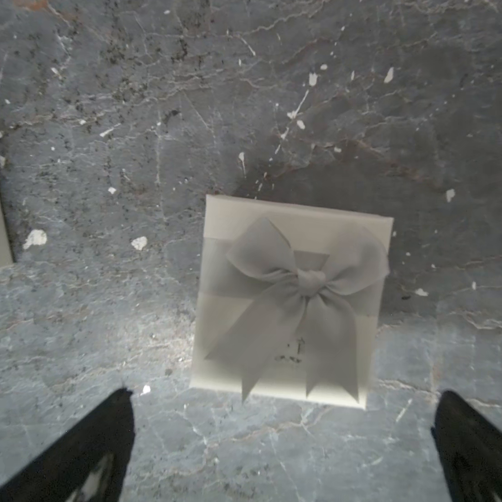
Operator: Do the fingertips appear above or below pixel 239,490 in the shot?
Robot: Above.
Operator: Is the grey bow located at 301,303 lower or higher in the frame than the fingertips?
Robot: Higher.
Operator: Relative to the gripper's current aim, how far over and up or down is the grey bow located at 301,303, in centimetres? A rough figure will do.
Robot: 0cm right and 1cm up.
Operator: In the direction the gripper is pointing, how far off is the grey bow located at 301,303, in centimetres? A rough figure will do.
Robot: 3cm.
